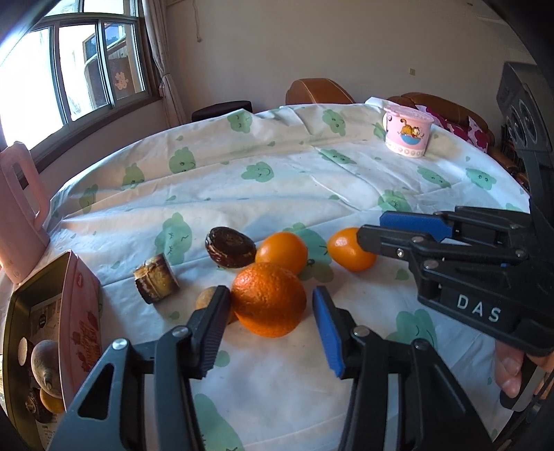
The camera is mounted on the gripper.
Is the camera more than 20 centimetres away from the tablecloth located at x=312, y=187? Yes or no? yes
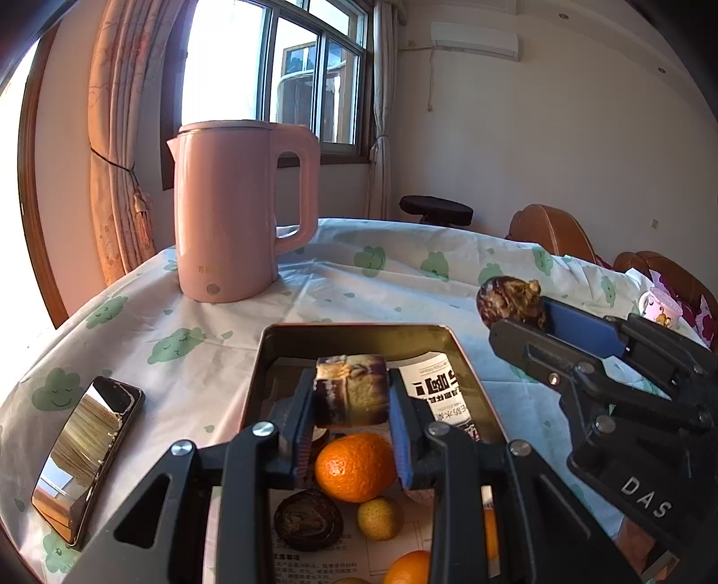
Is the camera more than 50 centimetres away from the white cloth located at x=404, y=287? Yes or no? no
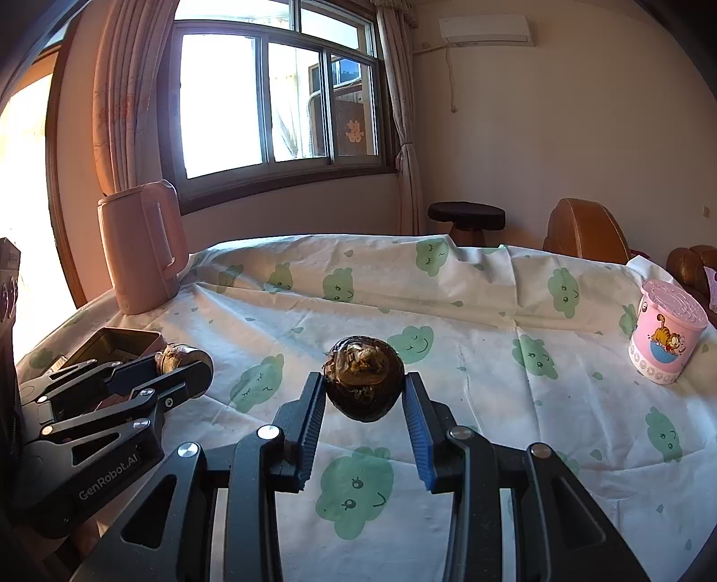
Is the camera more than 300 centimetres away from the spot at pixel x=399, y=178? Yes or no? no
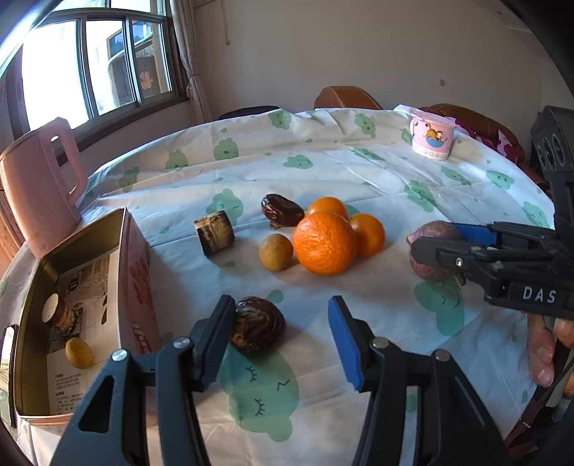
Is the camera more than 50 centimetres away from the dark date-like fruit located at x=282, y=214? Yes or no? no
